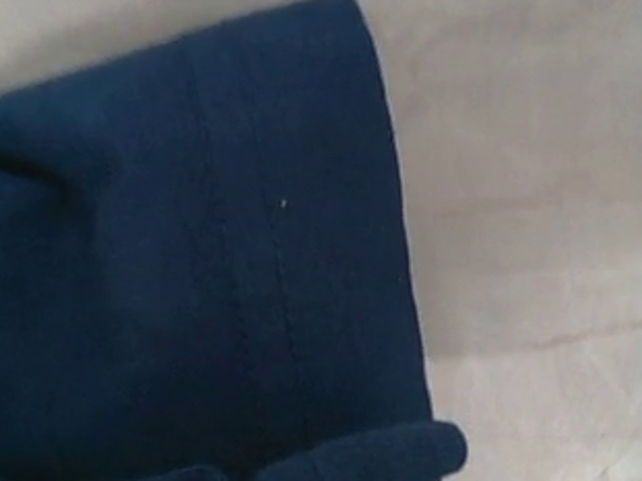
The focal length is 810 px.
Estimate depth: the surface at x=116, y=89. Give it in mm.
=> 122mm.
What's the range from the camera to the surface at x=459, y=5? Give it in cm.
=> 13.6cm.
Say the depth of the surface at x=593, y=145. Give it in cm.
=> 14.5cm.
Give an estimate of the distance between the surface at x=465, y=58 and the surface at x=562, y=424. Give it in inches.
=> 2.7in.
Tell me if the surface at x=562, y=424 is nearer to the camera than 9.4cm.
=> No.
